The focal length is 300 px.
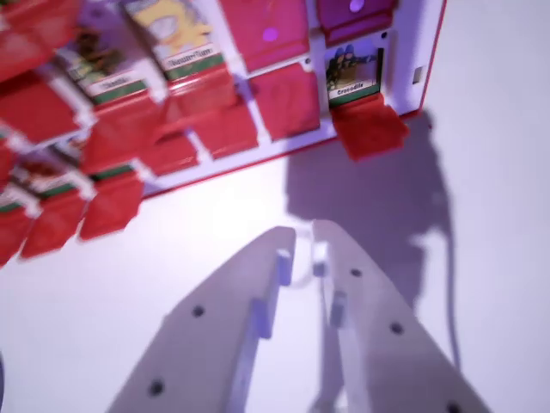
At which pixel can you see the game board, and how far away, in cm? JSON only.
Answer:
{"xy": [412, 52], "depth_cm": 12.2}

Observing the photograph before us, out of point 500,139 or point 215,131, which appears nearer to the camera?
point 215,131

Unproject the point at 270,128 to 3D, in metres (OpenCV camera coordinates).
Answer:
(-0.003, -0.032, 0.142)

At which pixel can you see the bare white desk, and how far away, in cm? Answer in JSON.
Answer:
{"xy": [498, 172], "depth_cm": 16.8}

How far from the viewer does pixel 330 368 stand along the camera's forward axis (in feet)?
0.632

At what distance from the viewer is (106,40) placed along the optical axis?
101mm

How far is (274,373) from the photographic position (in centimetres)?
19.4

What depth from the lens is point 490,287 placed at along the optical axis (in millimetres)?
181

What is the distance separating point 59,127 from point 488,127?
0.207 m

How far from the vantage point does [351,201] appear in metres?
0.173

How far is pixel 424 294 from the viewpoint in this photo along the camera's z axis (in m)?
0.183

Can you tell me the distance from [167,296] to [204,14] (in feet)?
0.512

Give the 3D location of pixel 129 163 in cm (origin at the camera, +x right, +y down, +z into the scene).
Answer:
(-7.2, -1.6, 14.7)

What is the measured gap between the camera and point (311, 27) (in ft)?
0.351

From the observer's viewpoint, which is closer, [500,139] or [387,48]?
[387,48]

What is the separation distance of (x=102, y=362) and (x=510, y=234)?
0.870ft

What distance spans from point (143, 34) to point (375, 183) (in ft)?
0.434

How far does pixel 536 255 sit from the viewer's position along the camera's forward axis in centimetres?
17.7

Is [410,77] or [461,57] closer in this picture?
[410,77]
